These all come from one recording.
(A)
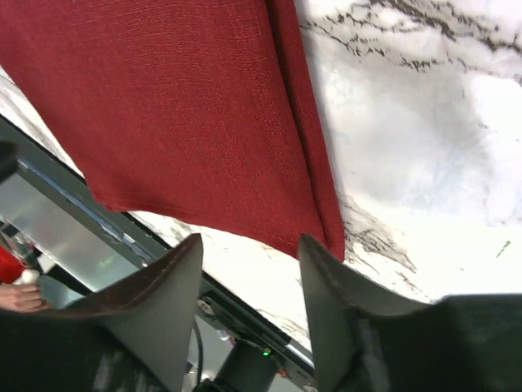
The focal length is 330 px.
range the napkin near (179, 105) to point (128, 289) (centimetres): 12.7
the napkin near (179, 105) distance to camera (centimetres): 18.6
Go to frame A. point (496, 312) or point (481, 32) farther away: point (481, 32)
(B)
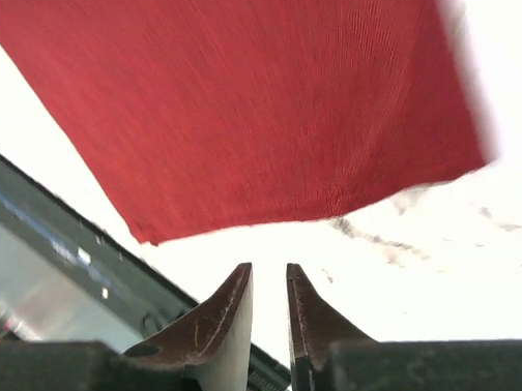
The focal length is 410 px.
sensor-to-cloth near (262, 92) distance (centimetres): 17.9
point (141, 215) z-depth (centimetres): 29.6
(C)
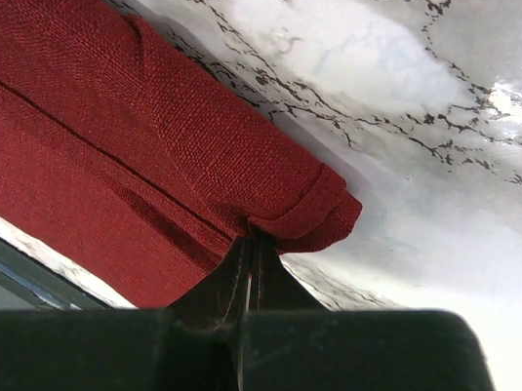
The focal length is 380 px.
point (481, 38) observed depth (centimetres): 7.6
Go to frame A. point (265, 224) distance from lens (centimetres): 22.0
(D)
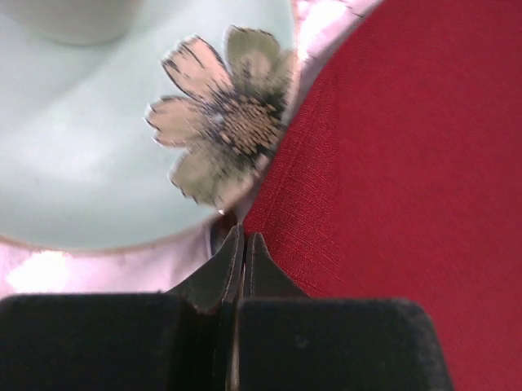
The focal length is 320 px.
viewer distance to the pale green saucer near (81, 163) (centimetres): 15.4
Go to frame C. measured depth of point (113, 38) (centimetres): 9.7
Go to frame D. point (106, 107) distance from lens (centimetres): 15.6
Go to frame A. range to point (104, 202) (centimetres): 33.5
